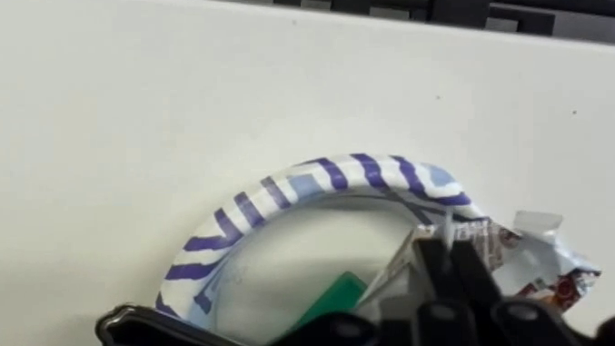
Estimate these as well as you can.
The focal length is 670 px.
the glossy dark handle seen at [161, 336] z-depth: 21.5 cm
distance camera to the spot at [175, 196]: 25.6 cm
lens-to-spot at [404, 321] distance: 13.3 cm
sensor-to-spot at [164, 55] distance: 24.5 cm
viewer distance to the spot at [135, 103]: 24.6 cm
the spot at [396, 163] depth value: 23.2 cm
